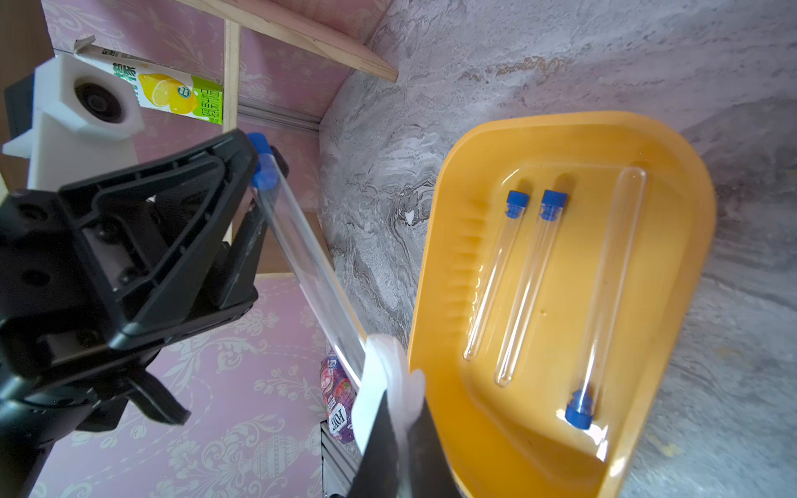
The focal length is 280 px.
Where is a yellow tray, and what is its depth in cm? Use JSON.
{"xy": [516, 452], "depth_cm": 22.9}
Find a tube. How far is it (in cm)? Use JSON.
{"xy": [579, 412], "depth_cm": 18.7}
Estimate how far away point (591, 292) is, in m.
0.191
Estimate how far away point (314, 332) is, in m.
0.712
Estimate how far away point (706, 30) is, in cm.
15.0
